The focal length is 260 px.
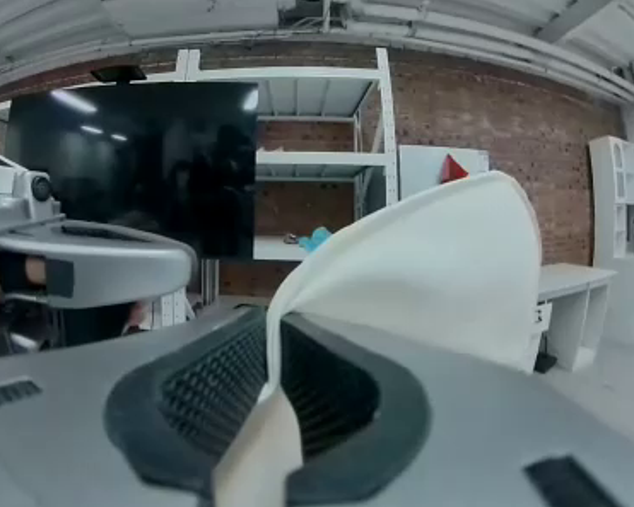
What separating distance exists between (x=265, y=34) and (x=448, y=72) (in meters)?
1.507

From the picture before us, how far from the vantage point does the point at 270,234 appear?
1.748 metres

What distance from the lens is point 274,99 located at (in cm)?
129.7

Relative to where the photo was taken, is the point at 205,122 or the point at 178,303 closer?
the point at 205,122

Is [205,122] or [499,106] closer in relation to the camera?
[205,122]

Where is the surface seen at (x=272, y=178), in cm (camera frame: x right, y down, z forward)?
(-29.0, -48.9, 162.6)

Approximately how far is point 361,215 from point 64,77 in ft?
9.210

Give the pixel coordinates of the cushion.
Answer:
[429, 273]

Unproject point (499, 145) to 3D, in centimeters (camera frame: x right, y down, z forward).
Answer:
(156.0, -80.6, 184.2)

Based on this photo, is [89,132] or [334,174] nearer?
[89,132]

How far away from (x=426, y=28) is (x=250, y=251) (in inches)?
76.55

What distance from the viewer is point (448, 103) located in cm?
173.5

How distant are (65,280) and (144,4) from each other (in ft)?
6.470

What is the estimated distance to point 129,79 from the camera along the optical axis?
2.527 ft

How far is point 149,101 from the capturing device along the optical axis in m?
0.748

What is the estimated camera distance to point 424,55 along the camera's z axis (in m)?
1.658

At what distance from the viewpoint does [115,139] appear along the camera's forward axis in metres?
0.753

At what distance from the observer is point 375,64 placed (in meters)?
1.619
